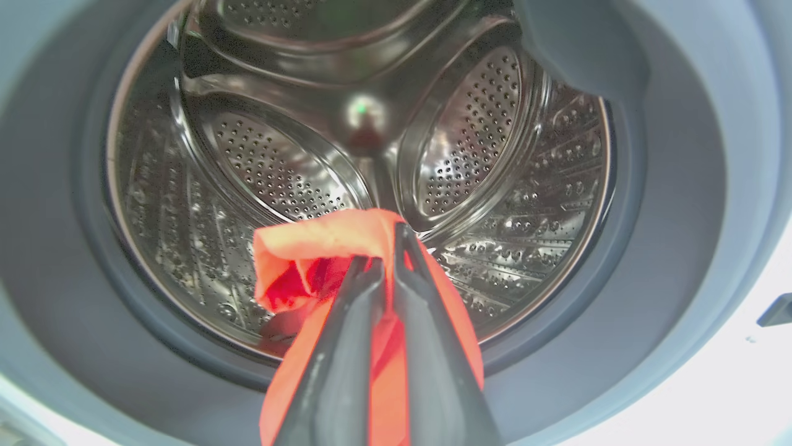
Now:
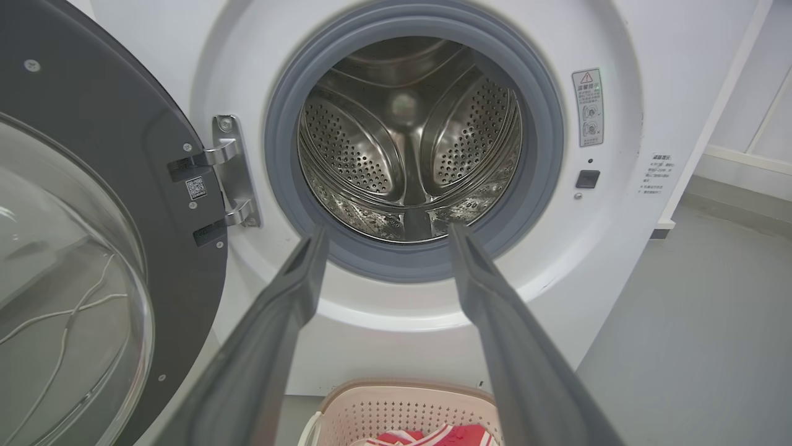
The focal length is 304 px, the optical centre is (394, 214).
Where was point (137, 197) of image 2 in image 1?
out of view
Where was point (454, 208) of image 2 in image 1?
[447, 250]
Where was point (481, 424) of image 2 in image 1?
out of view
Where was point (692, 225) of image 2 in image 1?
hidden
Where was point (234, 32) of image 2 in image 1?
out of view
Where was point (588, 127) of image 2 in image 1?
out of view
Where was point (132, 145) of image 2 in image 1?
out of view
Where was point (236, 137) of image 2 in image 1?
out of view
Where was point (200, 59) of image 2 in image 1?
out of view
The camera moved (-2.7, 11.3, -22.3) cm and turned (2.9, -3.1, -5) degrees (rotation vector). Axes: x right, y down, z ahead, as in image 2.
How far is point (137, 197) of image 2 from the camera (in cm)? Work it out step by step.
Match in image 1: out of view, so can't triangulate
Depth by eye ≈ 25.6 cm
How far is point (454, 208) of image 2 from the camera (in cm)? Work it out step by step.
Match in image 1: (447, 250)
Lens distortion: small
Without the rotation = (447, 250) rotated by (-2.9, 3.1, 5) degrees = (460, 271)
Shift in y = 271 − 208 = 63 px
Pixels from centre = 271 − 214 = 57 px
Depth = (focal length × move down − pixels from centre × move ahead) / shift = (304 × 11.3 − 57 × (-22.3)) / 63 = (3435.2 − (-1271.1)) / 63 = 4706.3 / 63 = 74.7 cm
